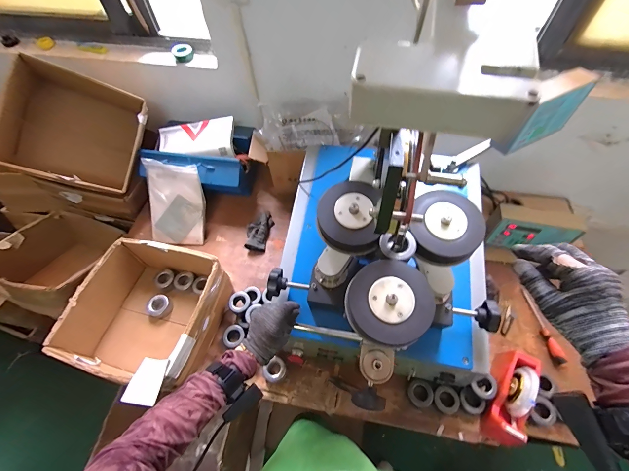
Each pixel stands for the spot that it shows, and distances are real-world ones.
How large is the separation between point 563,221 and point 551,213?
4.3 cm

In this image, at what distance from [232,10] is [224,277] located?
2.376 feet

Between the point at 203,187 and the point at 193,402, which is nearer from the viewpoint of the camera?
the point at 193,402

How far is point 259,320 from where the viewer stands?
52.5 cm

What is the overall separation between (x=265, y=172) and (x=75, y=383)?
1.498m

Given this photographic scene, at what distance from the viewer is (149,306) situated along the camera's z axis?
85.8cm

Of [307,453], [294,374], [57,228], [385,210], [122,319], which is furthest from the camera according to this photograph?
[57,228]

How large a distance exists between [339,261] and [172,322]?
1.878 ft

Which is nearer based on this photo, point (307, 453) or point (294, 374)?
point (307, 453)

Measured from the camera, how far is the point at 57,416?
4.841ft

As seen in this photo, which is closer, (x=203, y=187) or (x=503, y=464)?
(x=203, y=187)

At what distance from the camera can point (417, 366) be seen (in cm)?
66.1

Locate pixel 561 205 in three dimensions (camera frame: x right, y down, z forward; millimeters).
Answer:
(863, -104, 1022)

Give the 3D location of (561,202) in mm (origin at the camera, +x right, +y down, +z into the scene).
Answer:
(869, -118, 1032)

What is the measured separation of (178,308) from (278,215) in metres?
0.458

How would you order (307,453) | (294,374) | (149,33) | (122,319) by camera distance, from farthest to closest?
(149,33) → (122,319) → (294,374) → (307,453)

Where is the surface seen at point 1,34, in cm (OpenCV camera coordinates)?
(-113.3, -72.7, 106.0)

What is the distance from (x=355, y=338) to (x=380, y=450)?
966 millimetres

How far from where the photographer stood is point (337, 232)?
52.3 cm

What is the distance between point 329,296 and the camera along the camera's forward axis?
2.086ft

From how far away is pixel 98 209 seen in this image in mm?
1057

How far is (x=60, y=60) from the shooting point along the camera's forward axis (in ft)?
3.127

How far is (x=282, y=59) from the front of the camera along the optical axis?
884mm
